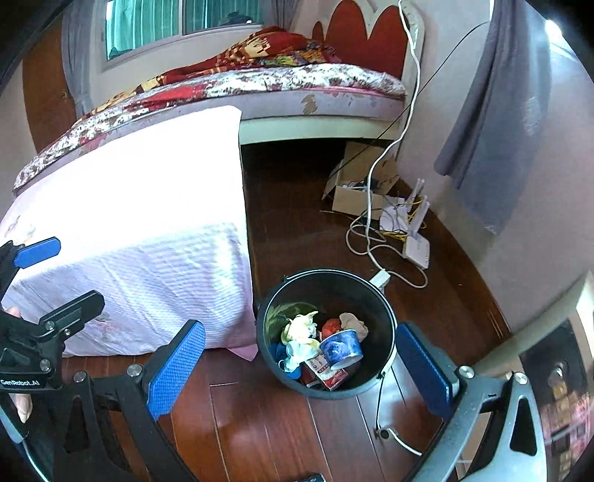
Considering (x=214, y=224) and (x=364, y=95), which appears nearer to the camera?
(x=214, y=224)

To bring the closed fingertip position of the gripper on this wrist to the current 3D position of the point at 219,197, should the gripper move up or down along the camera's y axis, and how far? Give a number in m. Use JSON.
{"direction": "up", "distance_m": 0.105}

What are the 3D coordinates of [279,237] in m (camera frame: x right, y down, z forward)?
(-0.071, -0.065, 0.810)

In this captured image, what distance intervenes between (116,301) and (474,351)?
94.5cm

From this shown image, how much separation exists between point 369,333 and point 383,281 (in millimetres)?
217

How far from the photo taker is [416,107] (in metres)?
0.728

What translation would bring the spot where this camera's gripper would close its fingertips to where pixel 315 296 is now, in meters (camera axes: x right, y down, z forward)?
(0.032, 0.049, 0.353)

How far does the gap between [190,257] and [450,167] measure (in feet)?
2.306

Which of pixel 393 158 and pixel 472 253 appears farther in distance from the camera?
pixel 393 158

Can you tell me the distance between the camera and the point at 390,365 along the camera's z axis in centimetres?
31.1

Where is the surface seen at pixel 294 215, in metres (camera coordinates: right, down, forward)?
(-0.018, -0.160, 0.891)

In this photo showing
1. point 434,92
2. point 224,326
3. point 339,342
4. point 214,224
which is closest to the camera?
point 214,224

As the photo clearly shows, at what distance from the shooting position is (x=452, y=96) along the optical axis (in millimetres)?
532

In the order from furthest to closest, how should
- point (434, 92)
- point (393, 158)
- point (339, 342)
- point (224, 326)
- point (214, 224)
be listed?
point (393, 158) → point (434, 92) → point (224, 326) → point (339, 342) → point (214, 224)

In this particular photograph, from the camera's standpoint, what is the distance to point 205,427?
40.6cm

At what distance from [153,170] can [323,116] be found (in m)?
0.662

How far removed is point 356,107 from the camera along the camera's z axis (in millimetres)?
719

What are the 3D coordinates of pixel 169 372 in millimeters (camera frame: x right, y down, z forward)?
(-52, 47, 72)

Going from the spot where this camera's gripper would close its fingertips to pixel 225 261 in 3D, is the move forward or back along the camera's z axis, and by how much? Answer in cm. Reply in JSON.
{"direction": "forward", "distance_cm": 16.8}

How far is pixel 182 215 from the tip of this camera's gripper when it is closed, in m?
0.192

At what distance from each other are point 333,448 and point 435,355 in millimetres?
523

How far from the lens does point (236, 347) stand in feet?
1.771

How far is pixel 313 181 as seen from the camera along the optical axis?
3.438 ft

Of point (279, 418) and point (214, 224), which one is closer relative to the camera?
point (214, 224)

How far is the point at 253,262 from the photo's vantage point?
62.2 cm

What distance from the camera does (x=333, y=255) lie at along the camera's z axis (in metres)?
0.768

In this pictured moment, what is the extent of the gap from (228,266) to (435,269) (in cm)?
74.7
